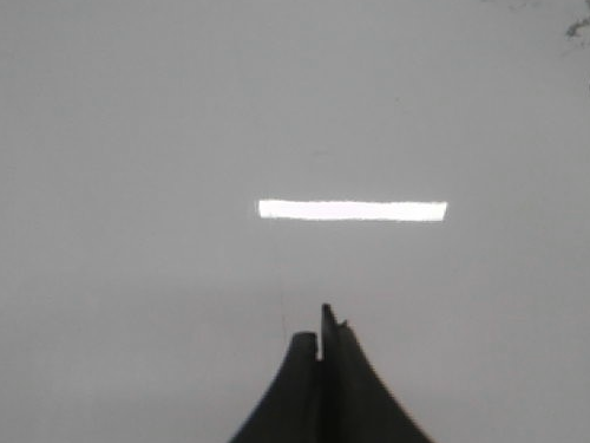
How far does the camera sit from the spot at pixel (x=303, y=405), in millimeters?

84

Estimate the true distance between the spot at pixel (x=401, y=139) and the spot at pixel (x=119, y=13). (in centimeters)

17.3

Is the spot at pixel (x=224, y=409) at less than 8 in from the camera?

Nope.

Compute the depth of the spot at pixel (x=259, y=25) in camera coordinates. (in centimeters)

32.8

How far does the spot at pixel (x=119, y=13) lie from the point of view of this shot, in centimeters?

33.0

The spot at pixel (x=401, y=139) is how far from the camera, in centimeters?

32.5

